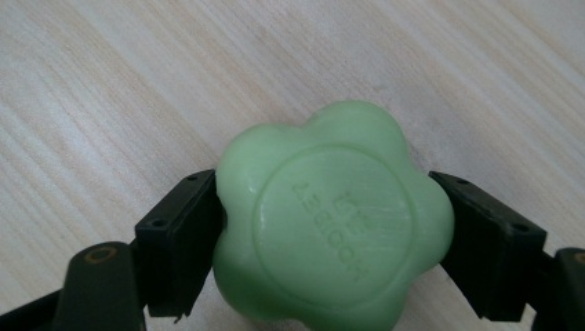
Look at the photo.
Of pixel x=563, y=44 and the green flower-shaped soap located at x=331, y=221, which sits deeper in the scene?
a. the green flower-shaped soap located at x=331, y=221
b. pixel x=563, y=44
b.
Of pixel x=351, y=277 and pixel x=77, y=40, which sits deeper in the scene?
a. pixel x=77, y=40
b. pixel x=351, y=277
a.
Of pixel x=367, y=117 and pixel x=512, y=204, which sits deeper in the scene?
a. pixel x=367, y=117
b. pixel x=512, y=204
b.
